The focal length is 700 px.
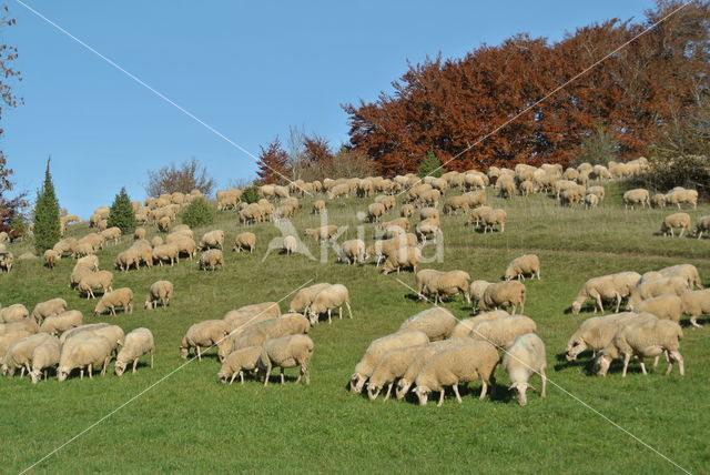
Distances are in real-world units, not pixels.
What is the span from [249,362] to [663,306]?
423 inches

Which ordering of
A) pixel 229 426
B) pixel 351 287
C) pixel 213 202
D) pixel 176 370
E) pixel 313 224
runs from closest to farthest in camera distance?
pixel 229 426
pixel 176 370
pixel 351 287
pixel 313 224
pixel 213 202

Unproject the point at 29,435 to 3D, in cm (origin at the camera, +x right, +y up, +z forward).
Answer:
(-640, -389, 1380)

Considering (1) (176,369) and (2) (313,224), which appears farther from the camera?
(2) (313,224)

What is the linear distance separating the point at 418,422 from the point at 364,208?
35.4 m

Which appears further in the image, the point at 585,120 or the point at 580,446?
the point at 585,120

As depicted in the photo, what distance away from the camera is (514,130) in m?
68.3

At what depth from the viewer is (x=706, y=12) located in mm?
67438

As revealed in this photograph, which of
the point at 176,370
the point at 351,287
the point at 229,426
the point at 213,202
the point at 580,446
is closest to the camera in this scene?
the point at 580,446

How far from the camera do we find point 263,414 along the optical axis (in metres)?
14.2

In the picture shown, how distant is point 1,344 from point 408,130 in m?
55.5

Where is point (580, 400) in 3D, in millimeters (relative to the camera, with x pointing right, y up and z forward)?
(4324, -3113, 13445)

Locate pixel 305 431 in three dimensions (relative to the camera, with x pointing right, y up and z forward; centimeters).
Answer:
(-91, -357, 1294)

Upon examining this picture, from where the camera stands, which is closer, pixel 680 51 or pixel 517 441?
pixel 517 441

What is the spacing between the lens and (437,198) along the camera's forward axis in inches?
1767

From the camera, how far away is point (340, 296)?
82.4 ft

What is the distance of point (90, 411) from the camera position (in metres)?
15.4

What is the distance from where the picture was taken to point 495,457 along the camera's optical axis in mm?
10961

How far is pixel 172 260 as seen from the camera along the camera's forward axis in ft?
121

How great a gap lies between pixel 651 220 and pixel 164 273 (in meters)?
25.3

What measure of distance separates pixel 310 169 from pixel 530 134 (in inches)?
886

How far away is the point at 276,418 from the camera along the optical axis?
1382 centimetres

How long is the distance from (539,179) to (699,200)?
33.3ft
